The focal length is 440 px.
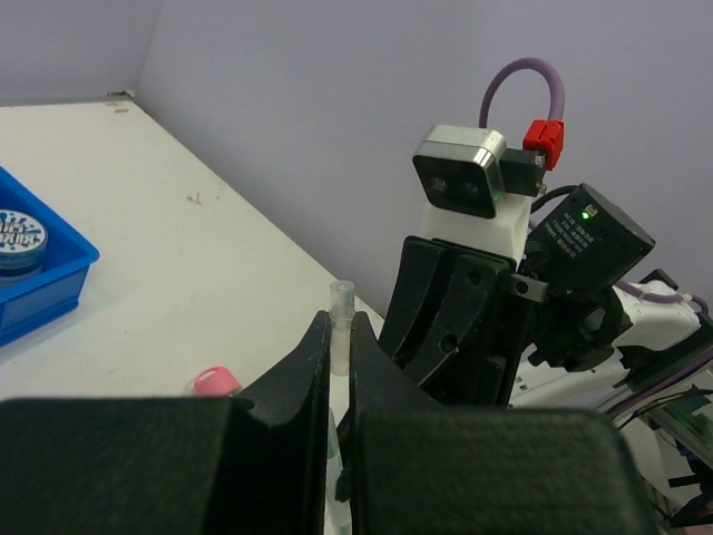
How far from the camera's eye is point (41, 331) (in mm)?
437

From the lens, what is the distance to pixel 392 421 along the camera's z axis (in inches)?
1.29

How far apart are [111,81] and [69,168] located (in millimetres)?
282

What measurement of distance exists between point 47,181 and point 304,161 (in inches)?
15.10

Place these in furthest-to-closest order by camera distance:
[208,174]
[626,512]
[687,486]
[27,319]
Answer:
[687,486] > [208,174] > [27,319] > [626,512]

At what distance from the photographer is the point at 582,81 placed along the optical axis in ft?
1.903

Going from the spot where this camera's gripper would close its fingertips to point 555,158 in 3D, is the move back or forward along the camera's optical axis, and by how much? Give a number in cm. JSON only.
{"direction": "forward", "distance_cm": 6.6}

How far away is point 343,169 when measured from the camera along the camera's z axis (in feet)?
2.475

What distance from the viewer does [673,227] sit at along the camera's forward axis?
0.600 metres

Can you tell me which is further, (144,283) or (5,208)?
(144,283)

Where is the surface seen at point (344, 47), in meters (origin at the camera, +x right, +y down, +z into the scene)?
(-0.029, -0.352, 0.681)

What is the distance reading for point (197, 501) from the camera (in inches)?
1.17

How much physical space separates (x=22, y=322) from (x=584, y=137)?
0.705m

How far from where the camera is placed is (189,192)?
0.723 m

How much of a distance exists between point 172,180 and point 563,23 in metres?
0.625

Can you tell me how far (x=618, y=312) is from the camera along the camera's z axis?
331 millimetres

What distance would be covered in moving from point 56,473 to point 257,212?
2.586 feet

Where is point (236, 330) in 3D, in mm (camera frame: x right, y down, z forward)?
(-169, 79, 577)

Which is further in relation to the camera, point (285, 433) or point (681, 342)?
point (681, 342)

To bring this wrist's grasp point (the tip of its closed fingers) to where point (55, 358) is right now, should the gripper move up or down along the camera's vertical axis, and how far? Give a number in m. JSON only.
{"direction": "down", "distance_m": 0.062}

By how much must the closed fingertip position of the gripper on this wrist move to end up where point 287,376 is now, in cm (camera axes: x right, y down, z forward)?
(-0.8, -0.3, -5.8)

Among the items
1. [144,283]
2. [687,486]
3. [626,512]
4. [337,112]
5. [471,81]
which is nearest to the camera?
[626,512]

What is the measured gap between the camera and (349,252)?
806 millimetres

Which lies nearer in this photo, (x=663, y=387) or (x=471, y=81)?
(x=663, y=387)

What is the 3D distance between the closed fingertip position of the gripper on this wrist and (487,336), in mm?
95

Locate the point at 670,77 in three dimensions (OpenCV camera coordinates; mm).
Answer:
(387, -244, 542)

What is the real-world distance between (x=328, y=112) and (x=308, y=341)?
0.678 meters
